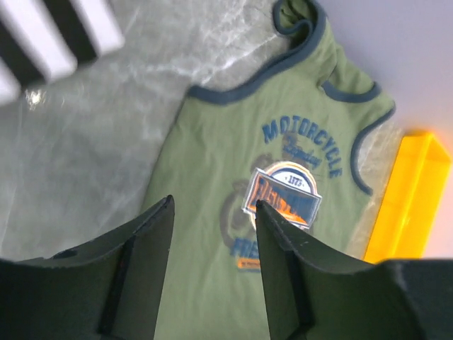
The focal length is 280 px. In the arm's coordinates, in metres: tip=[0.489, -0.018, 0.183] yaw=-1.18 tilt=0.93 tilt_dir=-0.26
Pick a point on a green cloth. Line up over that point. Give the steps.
Green cloth: pixel (277, 138)
Where the gripper would land: (117, 164)
Gap right in the picture ≈ 0.228 m
Gap up in the picture ≈ 0.018 m
Picture right, in the arm's axes = (cos(yaw), sin(yaw)) = (cos(-1.18), sin(-1.18)) = (0.381, -0.925)
Picture up, in the arm's axes = (-sin(yaw), cos(yaw)) = (0.925, 0.381)
Move = gap right * picture right + gap up * picture up = 0.228 * (0.381, -0.925) + 0.018 * (0.925, 0.381) = (0.104, -0.204) m
Goal = tip + move = (0.489, -0.018) + (0.104, -0.204) = (0.593, -0.222) m
Distance to move = sqrt(0.104^2 + (-0.204)^2) = 0.229 m
Lined up to begin with (within 0.02 m)? 0.229 >= 0.02, so no
